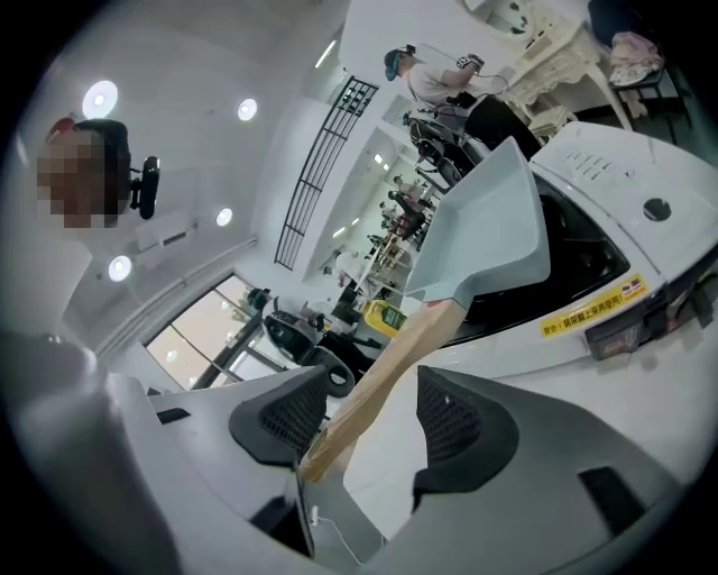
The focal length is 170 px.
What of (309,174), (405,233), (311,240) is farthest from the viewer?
(311,240)

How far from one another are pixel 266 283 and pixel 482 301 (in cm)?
580.2

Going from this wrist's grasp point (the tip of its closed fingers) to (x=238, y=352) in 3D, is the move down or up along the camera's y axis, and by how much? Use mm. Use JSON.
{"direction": "down", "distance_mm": 1617}

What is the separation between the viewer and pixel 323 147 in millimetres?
3648

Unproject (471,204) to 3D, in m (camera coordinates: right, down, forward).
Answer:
(0.170, -0.129, 0.230)

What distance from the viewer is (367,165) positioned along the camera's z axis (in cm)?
420.1

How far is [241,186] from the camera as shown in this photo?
12.464 ft

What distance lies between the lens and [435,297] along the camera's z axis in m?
0.14

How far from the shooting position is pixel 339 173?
3.93m

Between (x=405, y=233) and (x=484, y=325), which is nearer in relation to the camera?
(x=484, y=325)

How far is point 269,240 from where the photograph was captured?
207.16 inches

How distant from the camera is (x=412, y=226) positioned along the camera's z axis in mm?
3060

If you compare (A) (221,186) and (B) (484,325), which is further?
(A) (221,186)

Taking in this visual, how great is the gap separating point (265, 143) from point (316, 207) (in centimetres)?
243.3

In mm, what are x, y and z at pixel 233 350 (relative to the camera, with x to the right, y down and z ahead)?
(-3305, 1636, 3500)

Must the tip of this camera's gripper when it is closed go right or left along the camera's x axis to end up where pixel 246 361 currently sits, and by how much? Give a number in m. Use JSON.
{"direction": "left", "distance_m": 2.983}

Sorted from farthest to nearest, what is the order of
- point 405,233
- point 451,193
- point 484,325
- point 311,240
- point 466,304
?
point 311,240 > point 405,233 > point 451,193 > point 484,325 > point 466,304

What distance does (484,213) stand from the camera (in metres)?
0.20

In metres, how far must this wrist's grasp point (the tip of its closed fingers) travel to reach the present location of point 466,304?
0.10

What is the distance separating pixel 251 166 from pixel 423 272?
5.78 m

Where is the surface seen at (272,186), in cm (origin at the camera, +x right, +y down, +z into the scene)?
(-279.6, -298.0, 430.5)

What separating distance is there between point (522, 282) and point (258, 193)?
20.694 feet

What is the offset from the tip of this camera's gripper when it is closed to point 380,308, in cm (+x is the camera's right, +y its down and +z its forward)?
(3.6, -1.2, 20.6)

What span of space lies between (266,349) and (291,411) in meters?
5.00

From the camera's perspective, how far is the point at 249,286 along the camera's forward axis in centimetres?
478.4

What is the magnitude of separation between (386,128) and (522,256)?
15.703ft
